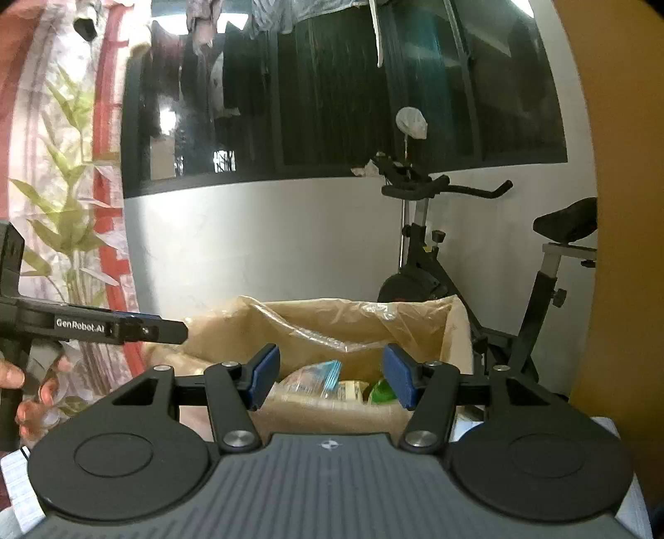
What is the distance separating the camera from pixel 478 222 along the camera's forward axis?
1.179m

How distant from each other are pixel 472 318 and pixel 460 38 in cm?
133.2

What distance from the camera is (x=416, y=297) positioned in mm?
1192

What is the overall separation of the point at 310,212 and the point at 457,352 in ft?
4.062

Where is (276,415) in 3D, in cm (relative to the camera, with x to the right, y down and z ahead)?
(-3.3, 9.1, 18.4)

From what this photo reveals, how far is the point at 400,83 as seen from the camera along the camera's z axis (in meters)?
1.576

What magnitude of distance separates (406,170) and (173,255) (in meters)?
1.012

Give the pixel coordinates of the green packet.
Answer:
(380, 392)

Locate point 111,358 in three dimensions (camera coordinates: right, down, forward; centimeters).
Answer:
(-60.7, 23.6, 69.0)

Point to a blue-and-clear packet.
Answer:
[315,373]

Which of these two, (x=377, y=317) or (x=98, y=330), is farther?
(x=377, y=317)

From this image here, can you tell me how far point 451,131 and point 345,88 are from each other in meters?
0.634

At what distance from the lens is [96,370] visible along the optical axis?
0.636m

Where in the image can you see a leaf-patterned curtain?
[62, 207]

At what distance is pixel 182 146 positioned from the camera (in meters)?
1.213

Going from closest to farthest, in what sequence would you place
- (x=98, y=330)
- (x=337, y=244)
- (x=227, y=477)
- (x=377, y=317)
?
(x=227, y=477), (x=98, y=330), (x=377, y=317), (x=337, y=244)

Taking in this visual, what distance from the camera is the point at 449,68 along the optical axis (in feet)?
4.279

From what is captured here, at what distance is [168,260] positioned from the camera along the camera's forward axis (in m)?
1.129

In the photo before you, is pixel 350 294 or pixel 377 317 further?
pixel 350 294

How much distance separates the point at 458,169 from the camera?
134.1 centimetres
